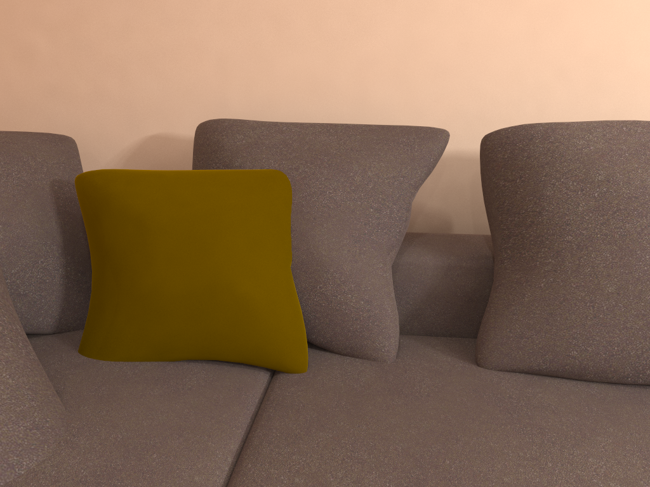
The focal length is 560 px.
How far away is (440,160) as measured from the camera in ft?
6.12

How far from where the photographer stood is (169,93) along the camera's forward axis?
191cm

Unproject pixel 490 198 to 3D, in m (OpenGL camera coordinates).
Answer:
(0.42, 0.11, -1.43)

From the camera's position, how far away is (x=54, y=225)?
147cm

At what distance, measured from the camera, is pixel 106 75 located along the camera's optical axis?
6.29ft

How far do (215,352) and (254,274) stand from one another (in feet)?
0.67

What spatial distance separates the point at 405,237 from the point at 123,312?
31.8 inches

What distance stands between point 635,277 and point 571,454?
0.42 metres

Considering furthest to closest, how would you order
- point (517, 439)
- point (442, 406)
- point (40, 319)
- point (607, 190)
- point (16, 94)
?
1. point (16, 94)
2. point (40, 319)
3. point (607, 190)
4. point (442, 406)
5. point (517, 439)

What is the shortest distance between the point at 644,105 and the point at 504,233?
0.78 m

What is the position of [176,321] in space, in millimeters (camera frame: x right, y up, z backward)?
(-336, -176, -1277)

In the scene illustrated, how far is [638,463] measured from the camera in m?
0.97

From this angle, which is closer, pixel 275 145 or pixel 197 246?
pixel 197 246

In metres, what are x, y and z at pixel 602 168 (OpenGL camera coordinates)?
(0.61, 0.17, -1.25)

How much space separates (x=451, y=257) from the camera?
1.50 meters

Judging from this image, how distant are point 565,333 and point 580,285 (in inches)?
4.4

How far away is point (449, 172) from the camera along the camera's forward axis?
6.15 feet

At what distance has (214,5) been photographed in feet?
5.94

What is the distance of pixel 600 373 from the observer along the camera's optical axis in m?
1.23

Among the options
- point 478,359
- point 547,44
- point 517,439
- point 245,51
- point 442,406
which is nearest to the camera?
point 517,439

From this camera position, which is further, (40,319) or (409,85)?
(409,85)

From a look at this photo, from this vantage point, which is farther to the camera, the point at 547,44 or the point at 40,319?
the point at 547,44

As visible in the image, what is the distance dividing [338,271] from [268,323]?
21 centimetres
